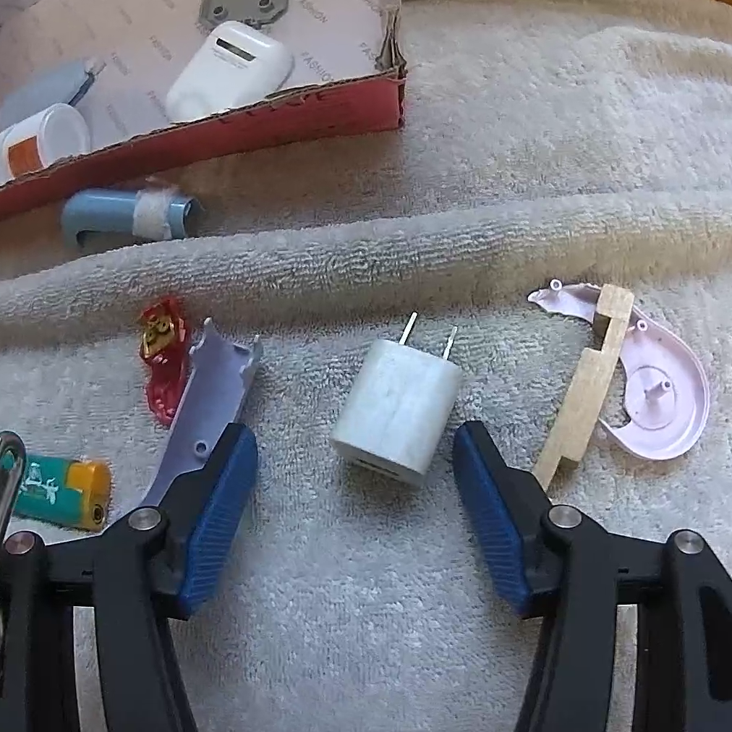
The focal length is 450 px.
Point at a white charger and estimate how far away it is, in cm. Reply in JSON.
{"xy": [401, 398], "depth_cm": 10.4}
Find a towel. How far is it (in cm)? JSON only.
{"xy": [594, 126], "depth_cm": 15.8}
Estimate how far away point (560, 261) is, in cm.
12.7
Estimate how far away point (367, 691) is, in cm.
8.9
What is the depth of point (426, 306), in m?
0.134
